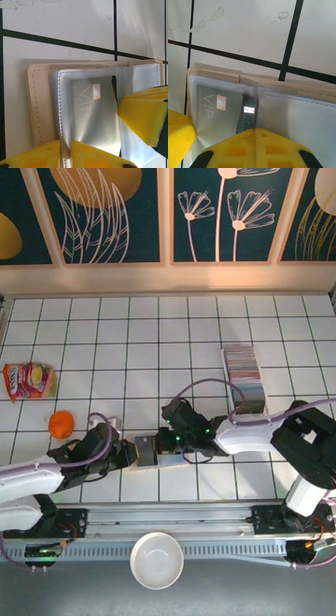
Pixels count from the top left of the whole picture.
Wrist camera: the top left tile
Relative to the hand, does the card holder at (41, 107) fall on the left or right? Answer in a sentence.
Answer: Aligning the TCP with the card holder at (41, 107) requires a shift to the left.
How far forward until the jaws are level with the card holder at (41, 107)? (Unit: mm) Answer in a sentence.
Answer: Projected onto the approach axis, the distance from the fingertips to the card holder at (41, 107) comes to 11mm.
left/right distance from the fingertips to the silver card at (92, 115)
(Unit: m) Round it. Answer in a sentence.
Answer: The lateral offset of the silver card at (92, 115) from the gripper fingertips is 0.02m to the right.
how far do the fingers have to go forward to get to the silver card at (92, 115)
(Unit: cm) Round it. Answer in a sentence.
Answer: In the pointing direction, the distance still to close between the jaws and the silver card at (92, 115) is 2cm.
